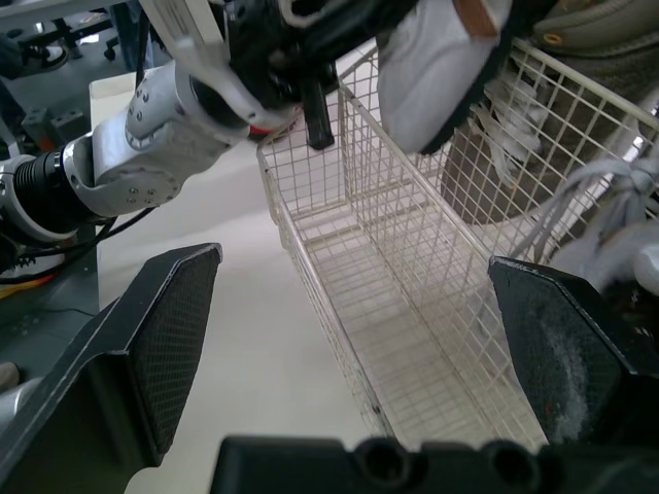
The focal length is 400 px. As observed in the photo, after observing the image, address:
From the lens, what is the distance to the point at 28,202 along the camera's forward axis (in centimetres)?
26.6

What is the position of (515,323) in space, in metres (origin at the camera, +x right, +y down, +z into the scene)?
(0.043, 0.018, 0.088)

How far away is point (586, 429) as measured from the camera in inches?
2.51

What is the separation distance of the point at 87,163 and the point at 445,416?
11.50 inches

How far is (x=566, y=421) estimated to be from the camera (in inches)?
2.69

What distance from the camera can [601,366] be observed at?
0.062m

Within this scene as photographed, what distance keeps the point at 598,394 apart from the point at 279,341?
25.9cm

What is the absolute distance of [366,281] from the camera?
0.329 metres

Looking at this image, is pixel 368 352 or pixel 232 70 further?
pixel 368 352

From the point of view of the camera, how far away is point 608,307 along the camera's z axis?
0.068 m

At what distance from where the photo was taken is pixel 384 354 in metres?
0.284

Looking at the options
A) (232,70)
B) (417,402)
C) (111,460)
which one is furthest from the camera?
(417,402)

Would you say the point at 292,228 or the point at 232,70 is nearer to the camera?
the point at 232,70

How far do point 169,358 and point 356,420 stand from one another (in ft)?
0.701

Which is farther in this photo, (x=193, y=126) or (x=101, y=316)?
(x=193, y=126)

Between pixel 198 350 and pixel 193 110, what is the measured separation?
0.176 metres

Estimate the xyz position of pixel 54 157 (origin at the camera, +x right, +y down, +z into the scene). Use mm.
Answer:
(-186, -59, 269)

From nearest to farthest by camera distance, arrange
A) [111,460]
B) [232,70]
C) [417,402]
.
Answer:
[111,460]
[232,70]
[417,402]

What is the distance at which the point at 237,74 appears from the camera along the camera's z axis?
0.601ft

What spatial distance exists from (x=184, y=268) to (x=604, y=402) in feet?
0.254

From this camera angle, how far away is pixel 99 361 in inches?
2.24

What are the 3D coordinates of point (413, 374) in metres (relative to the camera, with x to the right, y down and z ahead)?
(0.061, 0.090, 0.271)

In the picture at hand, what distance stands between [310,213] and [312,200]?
0.060ft
